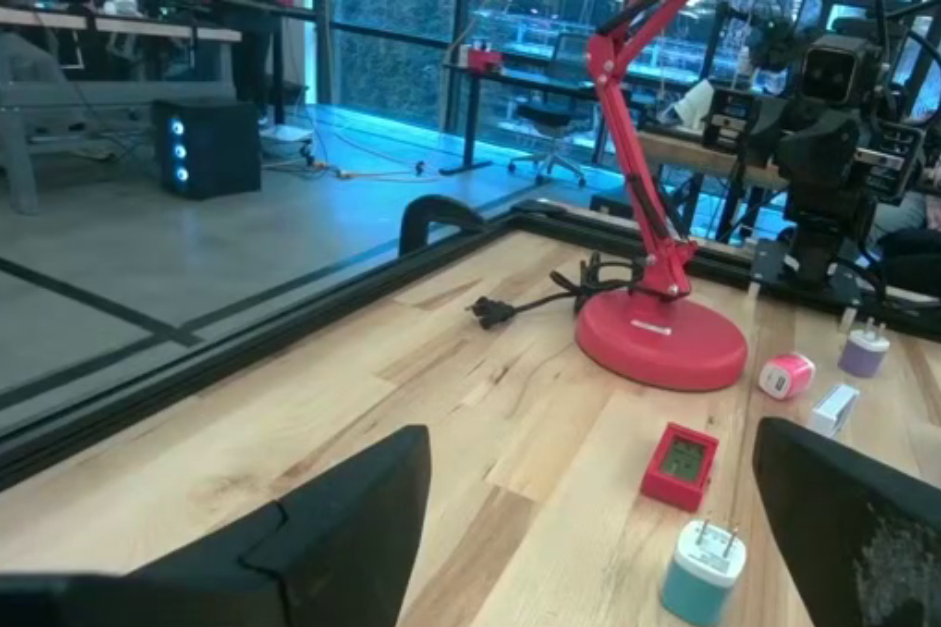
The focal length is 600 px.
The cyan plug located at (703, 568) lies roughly 183 millimeters from the fingertips.
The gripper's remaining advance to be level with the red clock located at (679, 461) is 224 millimeters.
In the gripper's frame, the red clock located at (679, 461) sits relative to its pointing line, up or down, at 141 millimeters down.
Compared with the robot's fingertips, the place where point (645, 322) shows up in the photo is higher.
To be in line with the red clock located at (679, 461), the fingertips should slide 71 millimeters to the right.
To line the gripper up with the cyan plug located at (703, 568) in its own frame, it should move 59 millimeters to the right and 129 millimeters down.
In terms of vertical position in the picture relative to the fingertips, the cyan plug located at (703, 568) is further down.
